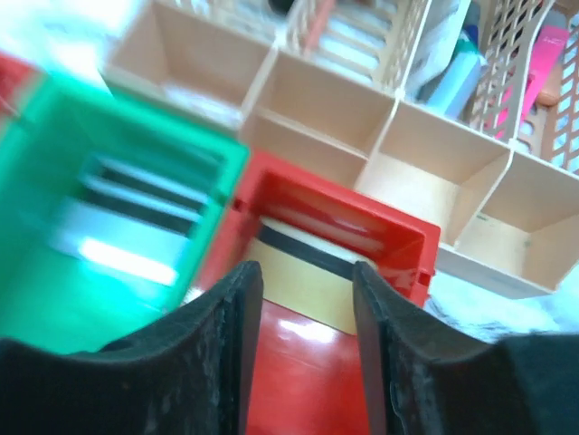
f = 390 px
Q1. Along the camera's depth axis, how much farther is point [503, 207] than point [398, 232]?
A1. 2.6 inches.

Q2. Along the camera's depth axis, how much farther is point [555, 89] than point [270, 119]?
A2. 3.6 inches.

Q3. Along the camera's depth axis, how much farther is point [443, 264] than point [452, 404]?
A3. 9.0 inches.

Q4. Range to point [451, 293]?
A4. 11.4 inches.

